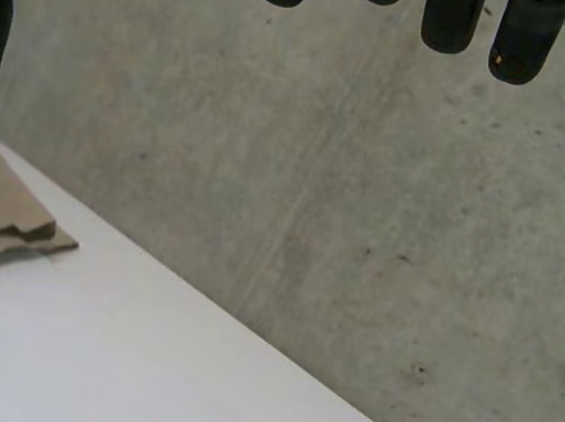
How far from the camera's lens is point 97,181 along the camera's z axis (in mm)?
789

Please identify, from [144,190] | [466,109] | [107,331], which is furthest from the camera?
[144,190]

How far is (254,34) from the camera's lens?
27.68 inches

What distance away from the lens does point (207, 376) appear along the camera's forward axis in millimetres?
546

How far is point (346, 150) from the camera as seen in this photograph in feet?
2.173

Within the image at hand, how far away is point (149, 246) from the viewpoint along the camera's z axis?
0.758 metres

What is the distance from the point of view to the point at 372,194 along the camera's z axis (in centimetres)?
65.2

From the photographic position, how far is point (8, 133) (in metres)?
0.846

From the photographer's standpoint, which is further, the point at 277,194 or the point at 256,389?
the point at 277,194

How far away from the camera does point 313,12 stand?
0.676 m

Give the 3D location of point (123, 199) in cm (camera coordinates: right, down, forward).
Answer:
(-20.5, -1.5, 77.3)

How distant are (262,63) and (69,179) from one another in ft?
1.026

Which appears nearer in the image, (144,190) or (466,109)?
(466,109)

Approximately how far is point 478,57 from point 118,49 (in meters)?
0.443

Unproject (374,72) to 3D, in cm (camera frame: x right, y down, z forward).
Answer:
(9.8, -14.8, 65.1)

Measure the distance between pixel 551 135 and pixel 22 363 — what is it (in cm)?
50.7

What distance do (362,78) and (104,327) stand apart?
36.9 centimetres

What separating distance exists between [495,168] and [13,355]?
0.466 m

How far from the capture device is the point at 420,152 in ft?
2.076

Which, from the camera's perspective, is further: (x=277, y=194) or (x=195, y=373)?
(x=277, y=194)

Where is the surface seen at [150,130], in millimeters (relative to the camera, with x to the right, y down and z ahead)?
(-166, -101, 758)

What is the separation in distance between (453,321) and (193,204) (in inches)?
12.94

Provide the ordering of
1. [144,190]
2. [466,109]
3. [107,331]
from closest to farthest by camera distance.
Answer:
[107,331] < [466,109] < [144,190]
